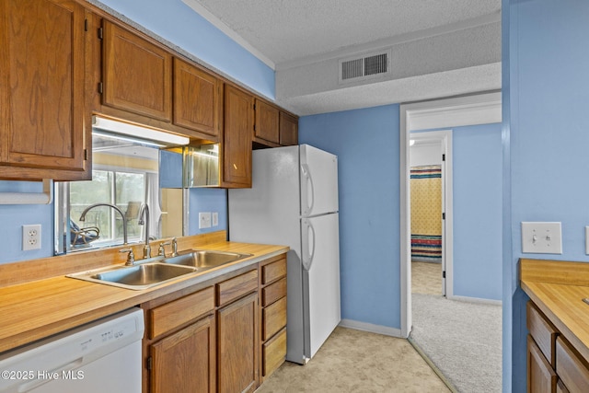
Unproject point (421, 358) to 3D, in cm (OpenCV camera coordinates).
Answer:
(103, 130, 250)

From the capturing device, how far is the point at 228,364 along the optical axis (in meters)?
1.83

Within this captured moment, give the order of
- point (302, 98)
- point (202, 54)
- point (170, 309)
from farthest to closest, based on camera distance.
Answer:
point (302, 98), point (202, 54), point (170, 309)

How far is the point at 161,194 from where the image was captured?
2.23m

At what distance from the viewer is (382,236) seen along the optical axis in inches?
119

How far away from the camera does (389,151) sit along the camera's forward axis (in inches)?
117

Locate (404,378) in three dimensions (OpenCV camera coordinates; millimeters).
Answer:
(787, 1305, 2227)

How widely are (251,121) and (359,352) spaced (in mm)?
2135

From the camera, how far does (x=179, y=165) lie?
2.36 m

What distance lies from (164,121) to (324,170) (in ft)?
4.68

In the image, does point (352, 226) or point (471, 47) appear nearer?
point (471, 47)

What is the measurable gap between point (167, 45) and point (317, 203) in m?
1.56

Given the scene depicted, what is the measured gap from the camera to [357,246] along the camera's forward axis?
3127 mm

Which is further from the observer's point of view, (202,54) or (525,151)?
(202,54)

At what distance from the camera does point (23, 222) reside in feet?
4.76

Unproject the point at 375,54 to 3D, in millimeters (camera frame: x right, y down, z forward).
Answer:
(645, -1123, 2463)

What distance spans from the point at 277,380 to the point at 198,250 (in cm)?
109

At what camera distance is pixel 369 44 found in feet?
8.13

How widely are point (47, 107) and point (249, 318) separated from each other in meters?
1.57

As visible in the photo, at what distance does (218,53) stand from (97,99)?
3.29 feet

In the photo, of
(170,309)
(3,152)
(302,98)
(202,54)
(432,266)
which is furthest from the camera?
(432,266)

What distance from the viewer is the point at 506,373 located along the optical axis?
1.39m

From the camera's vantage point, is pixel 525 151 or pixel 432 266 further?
pixel 432 266
